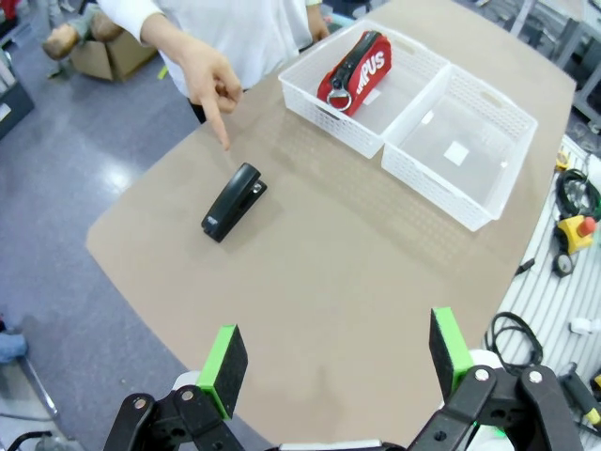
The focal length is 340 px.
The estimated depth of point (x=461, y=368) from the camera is 9 centimeters.
